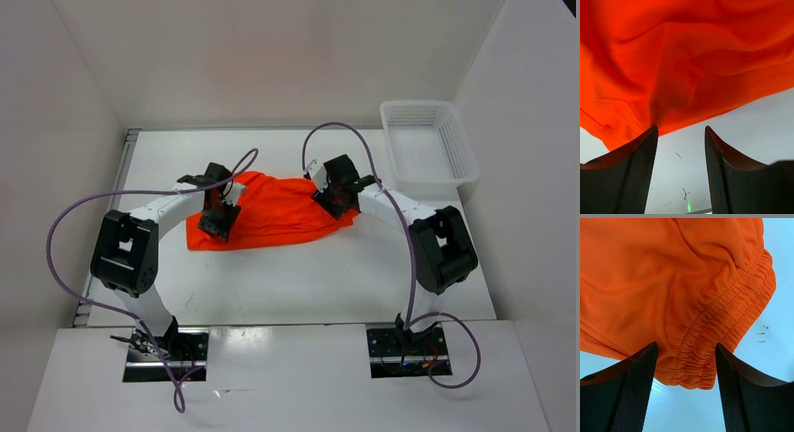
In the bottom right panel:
distance camera to the gathered waistband at (724, 316) (m) ... 0.160
camera-to-point (726, 389) distance (m) ... 0.100
point (617, 368)-to-point (779, 342) depth gap (m) ... 0.178
shallower of point (766, 344) and point (606, 273) ... point (606, 273)
distance from point (623, 298) to the gathered waistband at (724, 316) (m) ... 0.092
Euclidean point (726, 389)–point (617, 368) (m) ... 0.061
measured depth of point (715, 322) (m) ... 0.163
real distance point (779, 342) to point (766, 344) (m) ... 0.024
